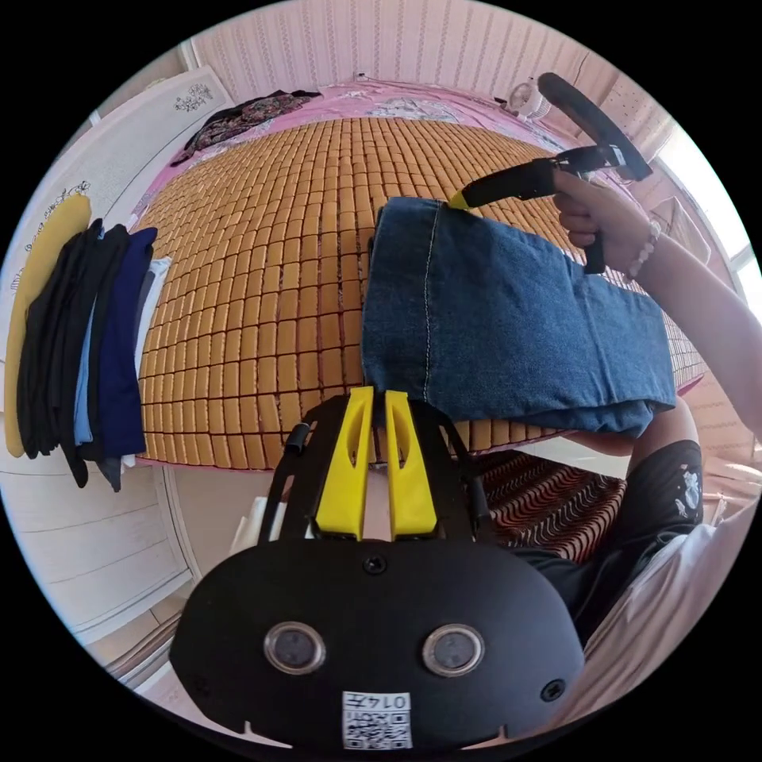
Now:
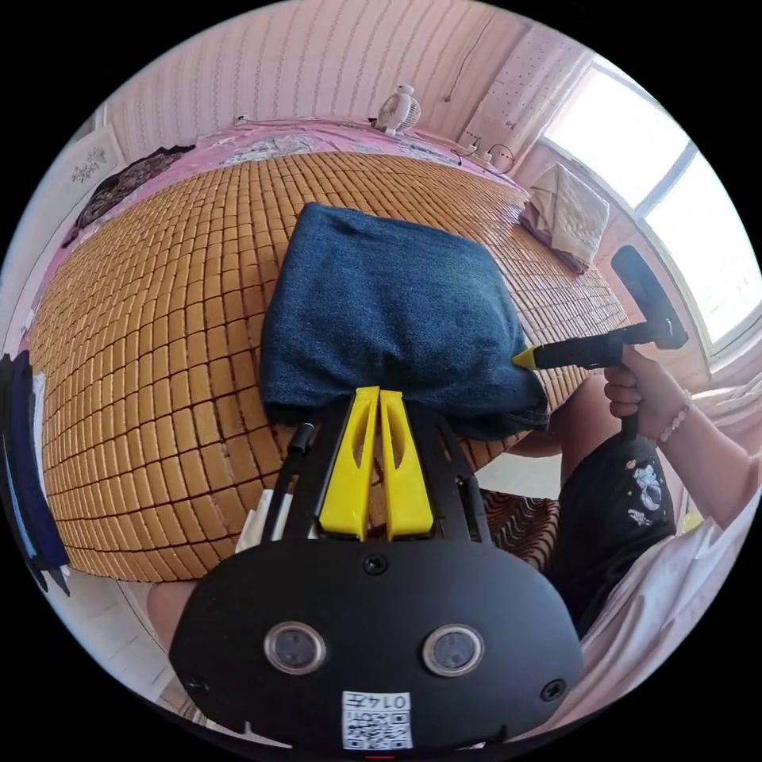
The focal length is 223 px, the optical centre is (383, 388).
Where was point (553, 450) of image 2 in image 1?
[623, 449]
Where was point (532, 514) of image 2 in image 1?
[605, 487]
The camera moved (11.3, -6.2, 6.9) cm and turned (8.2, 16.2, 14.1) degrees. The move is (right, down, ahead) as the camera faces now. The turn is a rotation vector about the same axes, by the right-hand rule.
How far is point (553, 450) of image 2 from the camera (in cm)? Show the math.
Same point in image 1: (623, 449)
Lens distortion: too large to triangulate
Estimated depth ≈ 37.9 cm
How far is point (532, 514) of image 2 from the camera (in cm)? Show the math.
Same point in image 1: (605, 487)
Lens distortion: too large to triangulate
Estimated depth ≈ 25.0 cm
